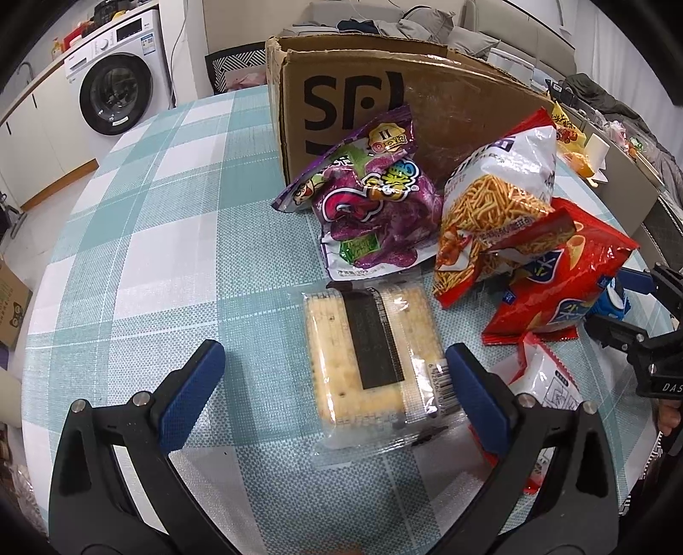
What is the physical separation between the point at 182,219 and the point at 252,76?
2.098 m

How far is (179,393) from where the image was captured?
0.071 meters

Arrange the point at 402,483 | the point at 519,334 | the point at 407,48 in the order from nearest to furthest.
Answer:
1. the point at 402,483
2. the point at 519,334
3. the point at 407,48

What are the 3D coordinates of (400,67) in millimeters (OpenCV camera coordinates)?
(42, -126, 126)

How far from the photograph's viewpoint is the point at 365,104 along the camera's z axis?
0.147m

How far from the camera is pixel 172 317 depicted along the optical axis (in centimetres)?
15.2

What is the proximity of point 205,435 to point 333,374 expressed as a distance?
82 mm

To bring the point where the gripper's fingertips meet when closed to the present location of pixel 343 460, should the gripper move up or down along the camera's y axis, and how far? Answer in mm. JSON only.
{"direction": "down", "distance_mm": 62}

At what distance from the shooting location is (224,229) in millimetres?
204

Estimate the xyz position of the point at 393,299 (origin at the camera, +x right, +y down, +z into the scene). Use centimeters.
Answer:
(3.3, 1.8, 14.6)

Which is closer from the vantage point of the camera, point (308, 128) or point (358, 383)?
point (358, 383)

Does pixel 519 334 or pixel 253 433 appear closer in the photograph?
pixel 253 433

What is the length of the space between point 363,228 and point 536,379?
0.139 meters

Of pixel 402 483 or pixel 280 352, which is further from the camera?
pixel 280 352

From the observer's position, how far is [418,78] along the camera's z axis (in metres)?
0.133

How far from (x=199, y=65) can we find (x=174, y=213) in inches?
73.15

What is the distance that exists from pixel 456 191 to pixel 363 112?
0.261 feet

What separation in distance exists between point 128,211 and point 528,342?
0.377m

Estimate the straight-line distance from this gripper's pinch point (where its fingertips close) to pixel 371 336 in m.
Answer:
0.019

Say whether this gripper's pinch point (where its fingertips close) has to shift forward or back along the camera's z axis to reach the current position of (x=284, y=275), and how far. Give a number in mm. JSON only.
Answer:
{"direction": "forward", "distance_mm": 47}

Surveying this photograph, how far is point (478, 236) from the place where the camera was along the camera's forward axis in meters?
0.127

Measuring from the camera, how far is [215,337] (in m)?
0.147

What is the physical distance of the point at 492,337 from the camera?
5.79 inches

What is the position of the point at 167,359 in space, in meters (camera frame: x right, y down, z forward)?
(-0.104, 0.057, 0.133)

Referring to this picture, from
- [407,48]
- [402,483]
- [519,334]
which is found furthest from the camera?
[407,48]

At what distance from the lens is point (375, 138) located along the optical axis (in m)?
0.159

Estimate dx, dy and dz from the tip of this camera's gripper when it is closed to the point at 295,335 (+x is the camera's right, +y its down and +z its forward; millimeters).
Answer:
(-23, 5, 21)
